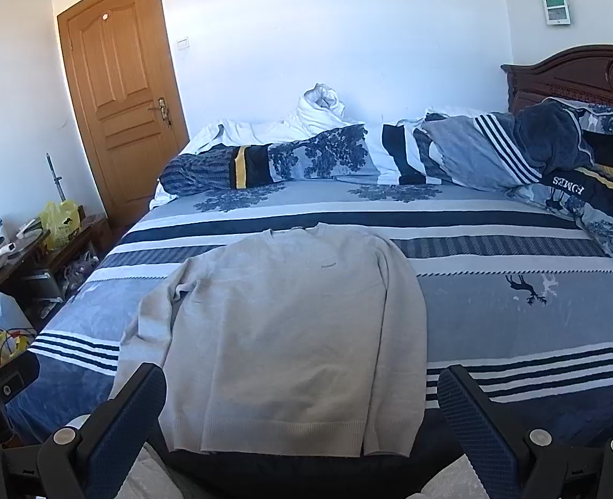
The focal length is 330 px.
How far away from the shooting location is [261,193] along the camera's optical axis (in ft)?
4.09

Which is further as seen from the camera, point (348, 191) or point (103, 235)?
point (103, 235)

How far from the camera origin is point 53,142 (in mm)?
1915

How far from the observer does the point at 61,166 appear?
2023 mm

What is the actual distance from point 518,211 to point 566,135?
0.31 metres

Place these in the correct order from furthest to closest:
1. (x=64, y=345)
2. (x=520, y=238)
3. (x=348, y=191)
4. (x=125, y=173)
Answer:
(x=125, y=173), (x=348, y=191), (x=520, y=238), (x=64, y=345)

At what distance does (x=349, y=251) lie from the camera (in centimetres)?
76.3

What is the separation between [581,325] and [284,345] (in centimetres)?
58.3

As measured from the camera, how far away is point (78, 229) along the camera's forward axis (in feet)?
5.39

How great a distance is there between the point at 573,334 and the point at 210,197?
130.4 centimetres

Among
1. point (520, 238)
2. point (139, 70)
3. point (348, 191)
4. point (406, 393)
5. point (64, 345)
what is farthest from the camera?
point (139, 70)

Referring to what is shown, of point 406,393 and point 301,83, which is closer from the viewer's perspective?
point 406,393

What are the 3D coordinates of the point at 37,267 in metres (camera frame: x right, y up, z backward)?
(-1.510, -0.073, -1.382)

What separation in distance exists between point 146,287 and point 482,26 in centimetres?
248.2

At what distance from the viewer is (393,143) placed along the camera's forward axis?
1.18 meters

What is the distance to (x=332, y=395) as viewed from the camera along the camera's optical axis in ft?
1.42

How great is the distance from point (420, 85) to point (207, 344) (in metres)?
2.10

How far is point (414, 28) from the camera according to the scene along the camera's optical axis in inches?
68.24

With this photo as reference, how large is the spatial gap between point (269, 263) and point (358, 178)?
60.0 centimetres

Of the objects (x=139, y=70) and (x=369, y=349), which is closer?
(x=369, y=349)

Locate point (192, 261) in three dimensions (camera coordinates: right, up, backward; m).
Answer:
(-0.305, -0.030, -0.840)

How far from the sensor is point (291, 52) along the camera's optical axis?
1898mm

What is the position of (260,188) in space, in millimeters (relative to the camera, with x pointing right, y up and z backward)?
(-186, 247, -1298)
